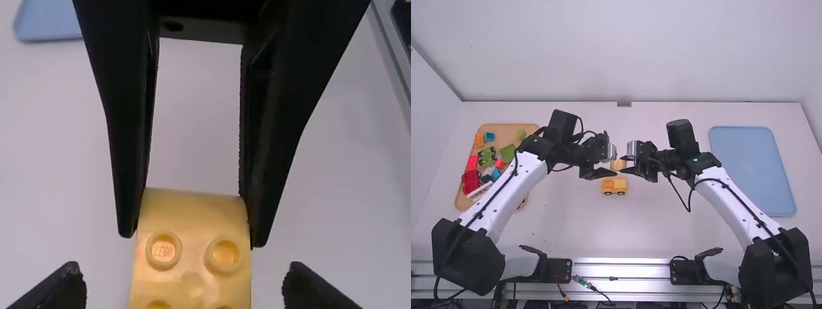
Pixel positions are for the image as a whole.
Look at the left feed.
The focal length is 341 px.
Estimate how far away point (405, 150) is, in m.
0.372
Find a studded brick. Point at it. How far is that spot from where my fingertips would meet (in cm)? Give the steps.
Where the fingertips would meet: at (182, 281), depth: about 9.5 cm
Studded brick: at (192, 282), depth: about 8.6 cm
Forward = object depth - fingertip depth = 8.6 - 9.5 = -0.9 cm
Right of the fingertips: about 0.3 cm
Down from the fingertips: about -0.3 cm
Straight-line distance = sqrt(forward^2 + right^2 + down^2) = sqrt((-0.9)^2 + 0.3^2 + (-0.3)^2) = 1.0 cm
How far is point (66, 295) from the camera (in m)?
0.080
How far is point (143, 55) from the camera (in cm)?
7.8
